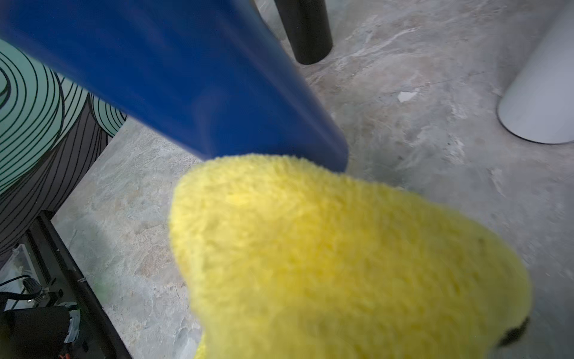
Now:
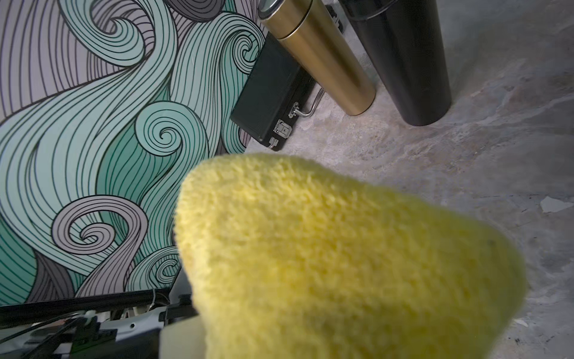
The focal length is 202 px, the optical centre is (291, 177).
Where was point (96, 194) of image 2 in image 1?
out of view
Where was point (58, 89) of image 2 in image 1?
out of view
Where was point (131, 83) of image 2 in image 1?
out of view
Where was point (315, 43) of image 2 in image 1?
out of view
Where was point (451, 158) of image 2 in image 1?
[335, 81]
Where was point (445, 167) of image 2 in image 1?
[332, 89]
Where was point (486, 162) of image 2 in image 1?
[360, 79]
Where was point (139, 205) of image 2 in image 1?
out of view
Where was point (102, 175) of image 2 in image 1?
out of view
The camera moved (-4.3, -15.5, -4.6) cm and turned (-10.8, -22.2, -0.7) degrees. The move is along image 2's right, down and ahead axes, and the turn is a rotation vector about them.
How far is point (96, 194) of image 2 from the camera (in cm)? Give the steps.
In image 1: out of view, so can't triangulate
Estimated depth ≈ 48.3 cm
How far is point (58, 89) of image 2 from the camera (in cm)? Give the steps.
In image 1: out of view, so can't triangulate
Estimated depth ≈ 38.3 cm
